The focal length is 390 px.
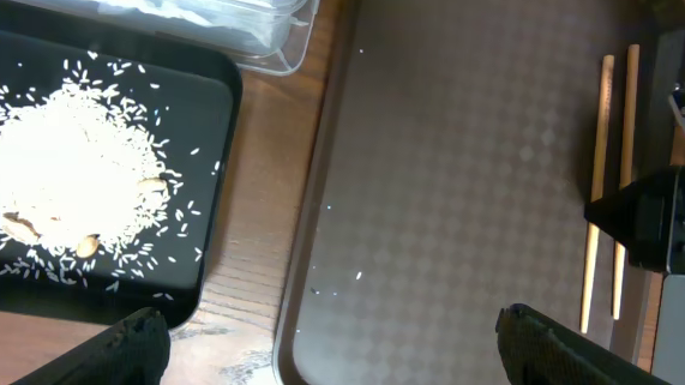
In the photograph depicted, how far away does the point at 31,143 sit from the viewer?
0.868 feet

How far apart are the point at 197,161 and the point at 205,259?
0.238 ft

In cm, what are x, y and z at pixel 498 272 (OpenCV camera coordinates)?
(12.9, 6.7, 32.7)

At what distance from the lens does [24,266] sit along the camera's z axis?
263mm

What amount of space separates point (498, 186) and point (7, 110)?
373mm

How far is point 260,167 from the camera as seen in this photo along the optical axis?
0.29 metres

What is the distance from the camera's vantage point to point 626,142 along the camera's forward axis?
0.35 meters

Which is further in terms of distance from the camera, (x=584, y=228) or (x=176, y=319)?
(x=584, y=228)

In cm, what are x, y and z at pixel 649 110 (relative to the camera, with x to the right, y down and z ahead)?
(27.5, -7.3, 35.3)

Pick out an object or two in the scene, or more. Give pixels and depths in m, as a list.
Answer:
- black tray (222, 152): 0.288 m

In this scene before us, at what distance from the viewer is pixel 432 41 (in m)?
0.32

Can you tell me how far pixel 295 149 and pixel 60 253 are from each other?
183mm

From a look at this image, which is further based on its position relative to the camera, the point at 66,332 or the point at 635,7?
the point at 635,7

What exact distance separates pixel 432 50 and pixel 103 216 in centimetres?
28.2

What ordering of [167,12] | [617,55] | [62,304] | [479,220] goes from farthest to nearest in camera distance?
[617,55], [479,220], [62,304], [167,12]

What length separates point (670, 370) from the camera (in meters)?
0.34

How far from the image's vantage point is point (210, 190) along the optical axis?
0.29 m

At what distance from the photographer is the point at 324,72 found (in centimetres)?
30.3
